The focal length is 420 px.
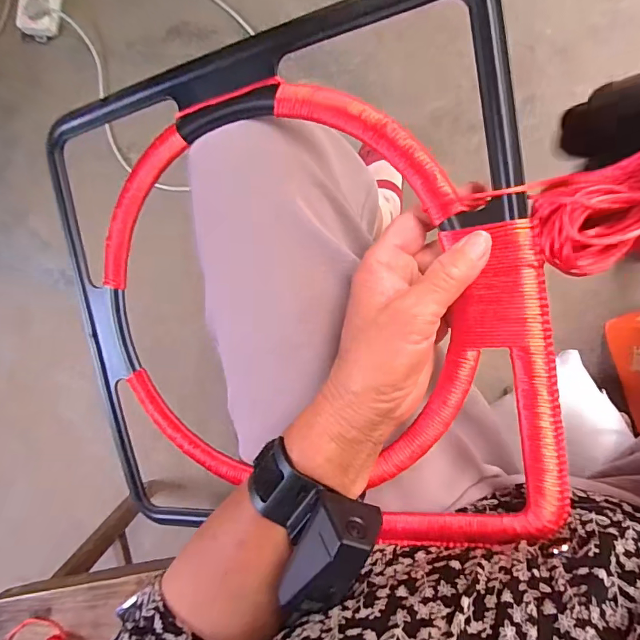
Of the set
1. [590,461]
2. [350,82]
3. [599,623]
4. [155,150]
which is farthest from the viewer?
[350,82]

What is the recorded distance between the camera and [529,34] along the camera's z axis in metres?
0.701

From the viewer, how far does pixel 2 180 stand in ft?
3.274

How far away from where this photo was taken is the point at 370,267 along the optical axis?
0.244 metres

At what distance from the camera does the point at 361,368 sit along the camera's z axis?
22.2cm

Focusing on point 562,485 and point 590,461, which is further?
point 590,461

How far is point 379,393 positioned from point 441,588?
109mm

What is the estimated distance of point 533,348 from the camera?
23.1cm

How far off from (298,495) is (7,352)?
45.66 inches

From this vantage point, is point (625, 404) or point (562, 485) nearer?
point (562, 485)

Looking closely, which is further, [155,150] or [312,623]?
[155,150]

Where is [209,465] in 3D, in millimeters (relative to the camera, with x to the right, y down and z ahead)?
(-82, 110, 319)

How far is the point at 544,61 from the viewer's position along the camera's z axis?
2.321 ft

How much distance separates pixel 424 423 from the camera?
258 millimetres

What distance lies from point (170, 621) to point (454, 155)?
775 millimetres

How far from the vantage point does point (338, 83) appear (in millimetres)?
805

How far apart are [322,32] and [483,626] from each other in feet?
1.069

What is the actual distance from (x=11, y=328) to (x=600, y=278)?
4.197 feet

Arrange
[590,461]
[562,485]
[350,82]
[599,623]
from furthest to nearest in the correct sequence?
1. [350,82]
2. [590,461]
3. [562,485]
4. [599,623]

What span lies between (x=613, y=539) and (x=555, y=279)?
568 mm

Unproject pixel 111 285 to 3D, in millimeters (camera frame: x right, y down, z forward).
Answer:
(-157, -26, 331)

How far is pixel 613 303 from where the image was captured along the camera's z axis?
65.8cm

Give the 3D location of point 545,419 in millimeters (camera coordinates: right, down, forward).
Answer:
(131, 58, 234)
